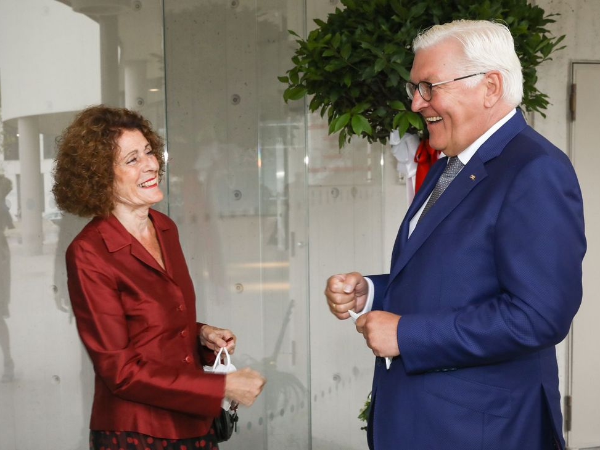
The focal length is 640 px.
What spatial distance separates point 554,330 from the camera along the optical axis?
137cm

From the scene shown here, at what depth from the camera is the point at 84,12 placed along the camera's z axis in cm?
333

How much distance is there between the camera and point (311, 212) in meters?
3.64

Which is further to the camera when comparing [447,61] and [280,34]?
[280,34]

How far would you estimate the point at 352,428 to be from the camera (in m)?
3.68

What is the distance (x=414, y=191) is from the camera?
2.88m

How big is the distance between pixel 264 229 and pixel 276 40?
102 cm

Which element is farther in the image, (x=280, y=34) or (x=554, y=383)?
(x=280, y=34)

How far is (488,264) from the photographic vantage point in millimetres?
1448

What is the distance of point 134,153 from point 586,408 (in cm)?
328

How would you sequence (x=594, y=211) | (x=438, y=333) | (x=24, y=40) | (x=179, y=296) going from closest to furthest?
(x=438, y=333), (x=179, y=296), (x=24, y=40), (x=594, y=211)

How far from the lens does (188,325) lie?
2.01 meters

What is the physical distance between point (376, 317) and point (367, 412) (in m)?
1.76

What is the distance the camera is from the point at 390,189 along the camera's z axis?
369 cm

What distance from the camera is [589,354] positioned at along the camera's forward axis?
3935 millimetres

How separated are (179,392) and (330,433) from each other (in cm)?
212

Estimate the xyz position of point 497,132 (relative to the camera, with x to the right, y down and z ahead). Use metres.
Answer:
(0.48, -0.22, 1.55)

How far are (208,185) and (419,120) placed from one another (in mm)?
1463

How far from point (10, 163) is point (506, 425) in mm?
2862

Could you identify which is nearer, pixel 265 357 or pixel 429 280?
pixel 429 280

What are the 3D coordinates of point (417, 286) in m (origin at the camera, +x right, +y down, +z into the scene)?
(0.28, 0.15, 1.55)

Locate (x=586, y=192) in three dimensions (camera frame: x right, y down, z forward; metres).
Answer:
(1.72, -0.19, 3.88)

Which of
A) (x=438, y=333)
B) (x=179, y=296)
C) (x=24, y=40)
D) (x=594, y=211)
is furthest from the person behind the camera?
(x=594, y=211)
